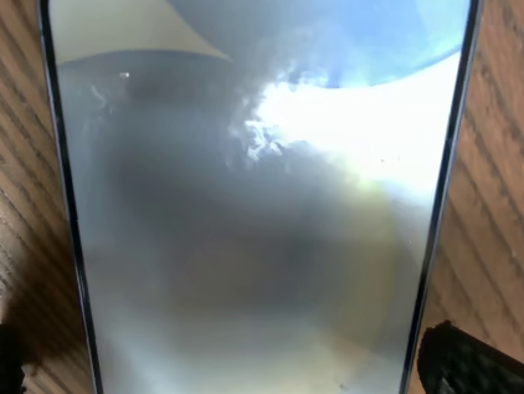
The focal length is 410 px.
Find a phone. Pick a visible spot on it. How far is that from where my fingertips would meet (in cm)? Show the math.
Where the fingertips would meet: pixel (208, 348), depth ≈ 9.5 cm
Phone: pixel (258, 97), depth ≈ 7.9 cm
Ahead = object depth - fingertip depth = 7.9 - 9.5 = -1.6 cm
Right of the fingertips ≈ 1.0 cm
Down from the fingertips ≈ -5.5 cm
Distance = √(ahead² + right² + down²) = √((-1.6)² + 1.0² + (-5.5)²) = 5.8 cm
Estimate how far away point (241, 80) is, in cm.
7.8
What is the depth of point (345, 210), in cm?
8.9
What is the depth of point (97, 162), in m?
0.082
